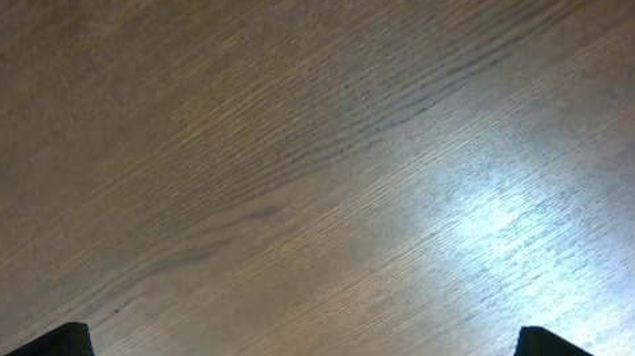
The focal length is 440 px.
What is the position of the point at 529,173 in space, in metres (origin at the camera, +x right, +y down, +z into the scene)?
(0.138, -0.003, 0.286)

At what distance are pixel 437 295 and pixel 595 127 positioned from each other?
0.491 ft

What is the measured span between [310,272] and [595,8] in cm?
23.4

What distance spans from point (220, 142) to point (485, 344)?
0.806 ft

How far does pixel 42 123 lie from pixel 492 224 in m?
0.282

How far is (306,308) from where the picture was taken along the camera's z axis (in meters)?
0.295

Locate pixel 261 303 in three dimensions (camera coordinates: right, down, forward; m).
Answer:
(-0.038, 0.084, 0.288)

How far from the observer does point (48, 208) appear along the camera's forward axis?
0.815ft

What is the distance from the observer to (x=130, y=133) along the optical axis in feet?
0.795

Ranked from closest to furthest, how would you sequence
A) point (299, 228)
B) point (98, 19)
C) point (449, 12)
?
point (98, 19), point (449, 12), point (299, 228)

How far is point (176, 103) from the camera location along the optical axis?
241mm

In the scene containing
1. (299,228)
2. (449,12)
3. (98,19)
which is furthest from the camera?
(299,228)

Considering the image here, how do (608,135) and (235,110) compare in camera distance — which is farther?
(608,135)

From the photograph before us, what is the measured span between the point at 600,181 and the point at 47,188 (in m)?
0.350

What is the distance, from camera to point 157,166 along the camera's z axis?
250 mm

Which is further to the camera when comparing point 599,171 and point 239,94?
point 599,171

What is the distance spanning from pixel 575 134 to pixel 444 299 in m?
0.139

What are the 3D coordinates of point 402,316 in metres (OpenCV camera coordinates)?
(0.060, 0.099, 0.308)

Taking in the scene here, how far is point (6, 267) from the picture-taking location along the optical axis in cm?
25.5

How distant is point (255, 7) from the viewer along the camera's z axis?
232 millimetres

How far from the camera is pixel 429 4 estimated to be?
244 millimetres

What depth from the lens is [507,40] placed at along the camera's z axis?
0.257m

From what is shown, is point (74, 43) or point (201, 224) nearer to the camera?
point (74, 43)
